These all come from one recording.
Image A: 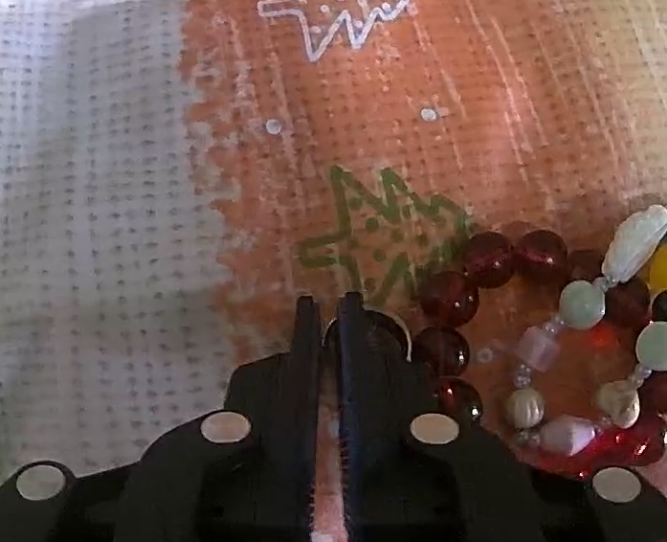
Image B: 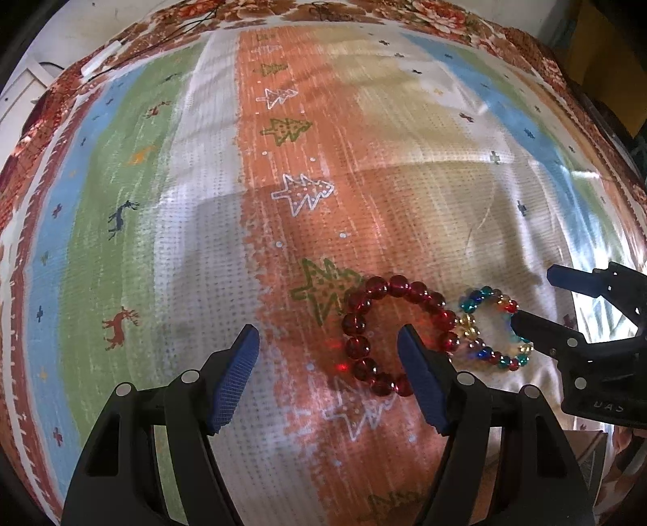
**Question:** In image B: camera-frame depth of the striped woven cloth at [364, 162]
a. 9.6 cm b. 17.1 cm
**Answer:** b

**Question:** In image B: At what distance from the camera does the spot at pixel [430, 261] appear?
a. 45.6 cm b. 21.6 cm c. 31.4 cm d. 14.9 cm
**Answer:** d

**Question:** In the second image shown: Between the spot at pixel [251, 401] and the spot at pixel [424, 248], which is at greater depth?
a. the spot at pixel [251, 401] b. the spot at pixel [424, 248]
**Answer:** b

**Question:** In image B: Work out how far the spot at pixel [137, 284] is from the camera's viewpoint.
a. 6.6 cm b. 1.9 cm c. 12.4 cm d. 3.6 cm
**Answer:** c

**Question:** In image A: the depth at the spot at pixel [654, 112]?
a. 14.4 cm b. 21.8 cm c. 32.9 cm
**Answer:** a

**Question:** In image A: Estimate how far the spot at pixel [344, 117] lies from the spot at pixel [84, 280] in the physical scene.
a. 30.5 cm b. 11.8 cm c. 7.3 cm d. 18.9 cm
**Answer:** c

